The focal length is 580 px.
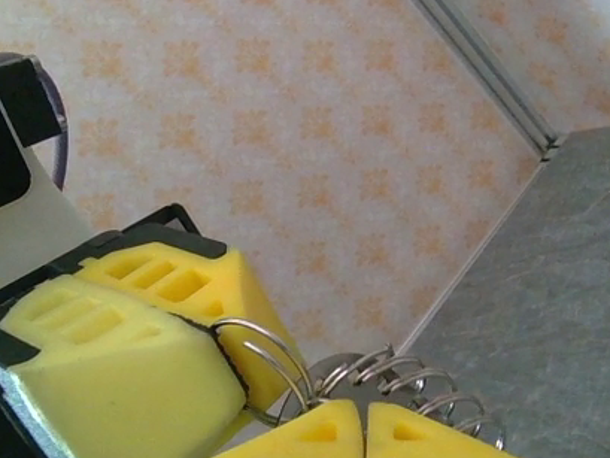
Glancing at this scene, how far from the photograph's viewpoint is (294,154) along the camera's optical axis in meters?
0.812

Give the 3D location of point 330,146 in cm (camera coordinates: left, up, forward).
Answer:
(-3.7, 11.7, 82.7)

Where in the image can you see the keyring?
(412, 385)

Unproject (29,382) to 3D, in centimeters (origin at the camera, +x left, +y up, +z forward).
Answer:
(4.8, -2.7, 10.8)

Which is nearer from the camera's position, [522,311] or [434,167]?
[522,311]

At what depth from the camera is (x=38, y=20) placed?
71.0 centimetres

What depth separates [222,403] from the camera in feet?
0.340

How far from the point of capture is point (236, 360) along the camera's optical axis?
0.347 ft

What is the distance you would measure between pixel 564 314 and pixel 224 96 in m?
0.499

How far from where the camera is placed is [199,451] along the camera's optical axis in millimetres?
106

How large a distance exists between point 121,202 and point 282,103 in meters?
0.245

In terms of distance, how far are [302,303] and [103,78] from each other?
1.272ft

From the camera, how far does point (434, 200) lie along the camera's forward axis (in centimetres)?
88.2

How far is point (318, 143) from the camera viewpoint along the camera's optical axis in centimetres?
82.2

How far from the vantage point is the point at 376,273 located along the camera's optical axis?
85.9 cm

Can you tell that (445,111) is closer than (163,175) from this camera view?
No

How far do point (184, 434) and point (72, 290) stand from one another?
50 millimetres

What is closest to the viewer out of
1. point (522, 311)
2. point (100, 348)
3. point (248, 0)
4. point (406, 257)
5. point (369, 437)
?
point (369, 437)
